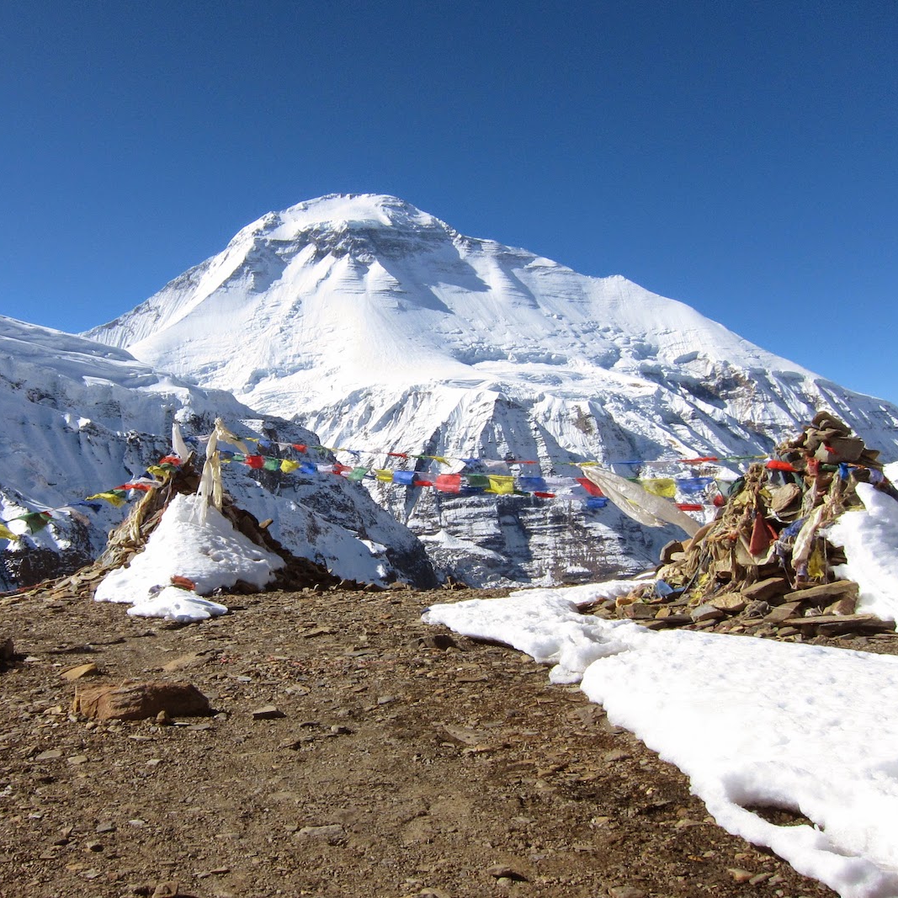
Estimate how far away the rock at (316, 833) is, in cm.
380.7
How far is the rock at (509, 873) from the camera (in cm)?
337.7
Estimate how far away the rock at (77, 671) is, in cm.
707.0
